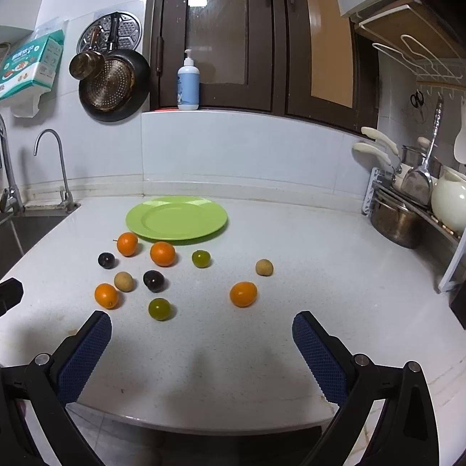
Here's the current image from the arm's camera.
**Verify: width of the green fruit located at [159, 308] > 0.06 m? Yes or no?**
No

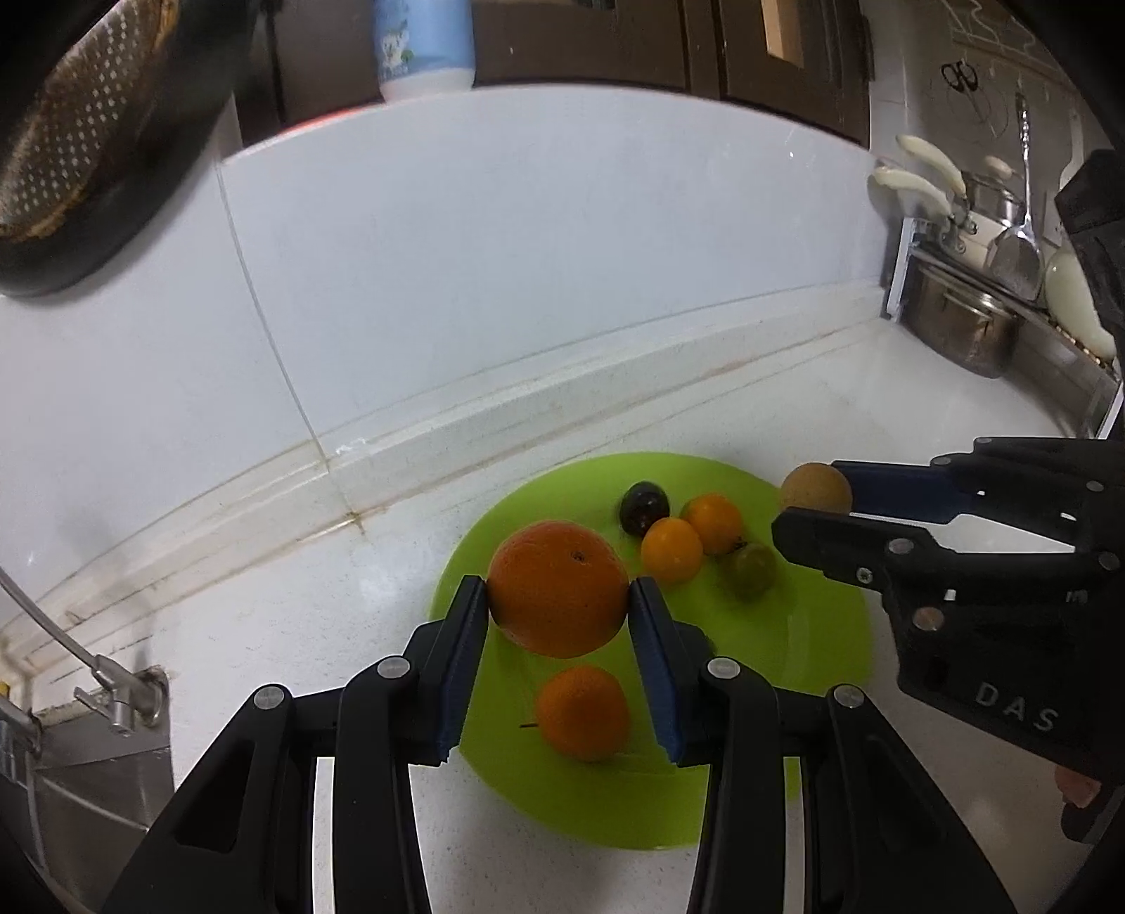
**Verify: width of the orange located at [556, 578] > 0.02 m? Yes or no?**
Yes

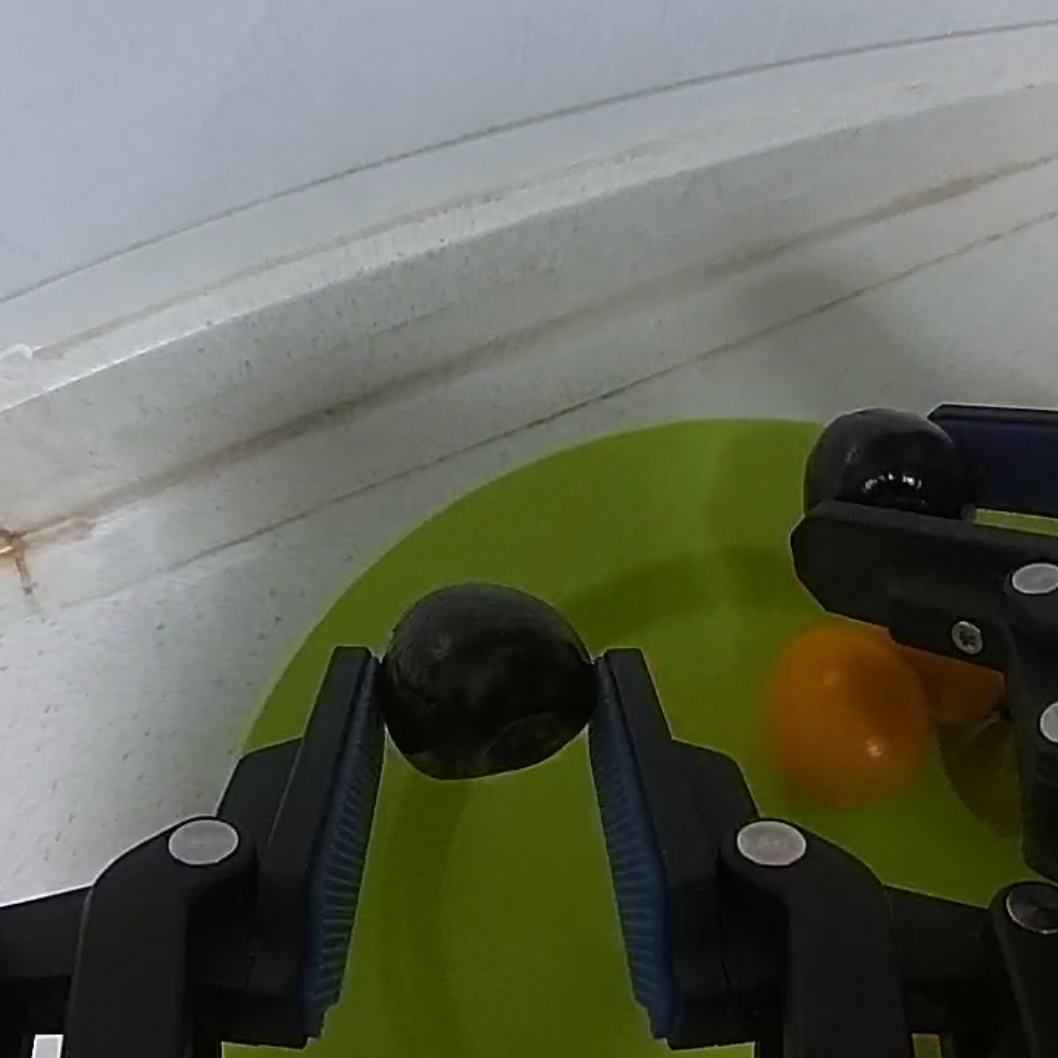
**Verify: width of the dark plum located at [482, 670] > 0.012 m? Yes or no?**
Yes

